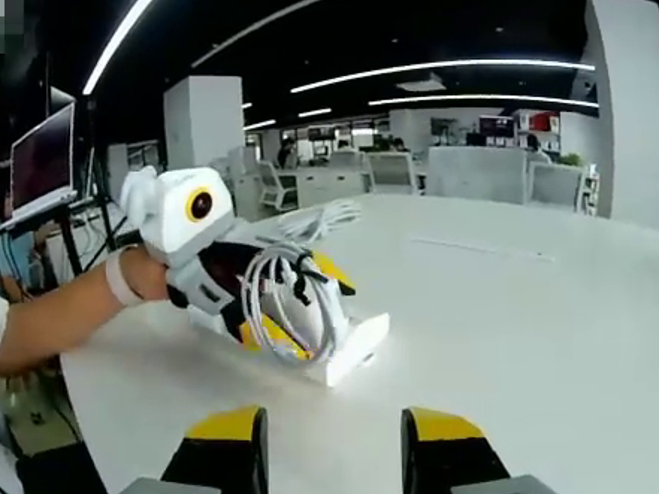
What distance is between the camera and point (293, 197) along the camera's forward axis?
366.0cm

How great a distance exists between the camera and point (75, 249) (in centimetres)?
76.2

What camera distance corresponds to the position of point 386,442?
0.16 meters

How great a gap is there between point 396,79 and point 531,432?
551.4 cm

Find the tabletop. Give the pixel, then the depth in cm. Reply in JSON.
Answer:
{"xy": [573, 326], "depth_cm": 24.8}

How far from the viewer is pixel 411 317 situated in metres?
0.31

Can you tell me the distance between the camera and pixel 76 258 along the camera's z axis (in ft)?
2.49

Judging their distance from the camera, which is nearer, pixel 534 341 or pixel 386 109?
pixel 534 341

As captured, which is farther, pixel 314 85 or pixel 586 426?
pixel 314 85

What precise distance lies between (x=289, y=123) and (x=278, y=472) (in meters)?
5.95

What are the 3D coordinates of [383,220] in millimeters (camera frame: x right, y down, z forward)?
(132, -67, 770)

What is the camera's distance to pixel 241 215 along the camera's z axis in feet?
13.43

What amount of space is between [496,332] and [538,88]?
5.63 metres

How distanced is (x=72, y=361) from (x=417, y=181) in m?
2.76

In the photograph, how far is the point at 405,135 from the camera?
195.94 inches

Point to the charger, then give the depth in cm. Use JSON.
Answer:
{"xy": [356, 348], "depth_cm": 24.3}

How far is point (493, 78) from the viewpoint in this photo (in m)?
4.19

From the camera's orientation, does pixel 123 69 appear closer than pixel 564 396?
No

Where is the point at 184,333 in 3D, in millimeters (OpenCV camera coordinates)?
(-157, 91, 307)
